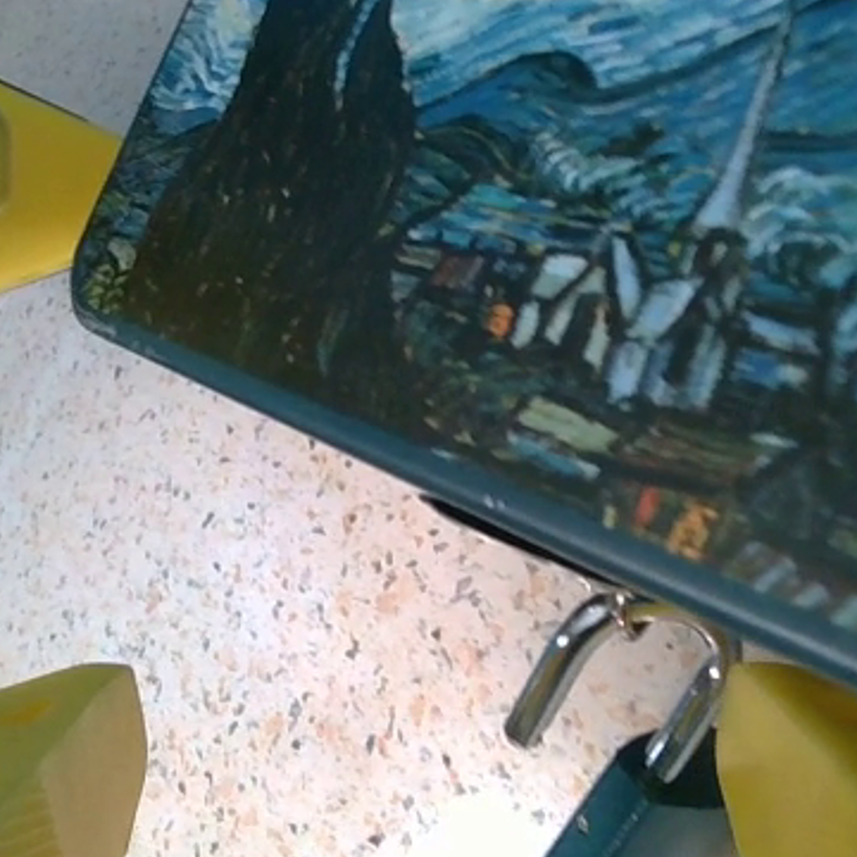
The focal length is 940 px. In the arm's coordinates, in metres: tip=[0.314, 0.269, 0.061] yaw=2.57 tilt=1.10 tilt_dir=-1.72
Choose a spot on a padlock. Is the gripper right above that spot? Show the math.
Padlock: pixel (624, 832)
Where the gripper would land: (669, 751)
Error right in the picture ~ 0.002 m
Error up in the picture ~ -0.011 m
Picture right, in the arm's axes = (cos(yaw), sin(yaw)) = (cos(2.57), sin(2.57)) = (-0.841, 0.541)
Picture up, in the arm's axes = (-sin(yaw), cos(yaw)) = (-0.541, -0.841)
Move = error right * picture right + error up * picture up = 0.002 * (-0.841, 0.541) + (-0.011) * (-0.541, -0.841) = (0.004, 0.010) m
New position = tip + move = (0.314, 0.269) + (0.004, 0.010) = (0.318, 0.279) m
Distance to move = sqrt(0.004**2 + 0.010**2) = 0.011 m
Lined up (within 0.02 m)? 0.011 < 0.02, so yes
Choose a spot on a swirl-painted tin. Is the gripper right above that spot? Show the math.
Swirl-painted tin: pixel (722, 141)
Where the gripper would land: (669, 751)
Error right in the picture ~ 0.045 m
Error up in the picture ~ 0.033 m
Picture right, in the arm's axes = (cos(yaw), sin(yaw)) = (cos(2.57), sin(2.57)) = (-0.841, 0.541)
Picture up, in the arm's axes = (-sin(yaw), cos(yaw)) = (-0.541, -0.841)
Move = error right * picture right + error up * picture up = 0.045 * (-0.841, 0.541) + 0.033 * (-0.541, -0.841) = (-0.056, -0.003) m
New position = tip + move = (0.314, 0.269) + (-0.056, -0.003) = (0.258, 0.266) m
Distance to move = sqrt((-0.056)**2 + (-0.003)**2) = 0.056 m
Lined up (within 0.02 m)? 0.056 >= 0.02, so no
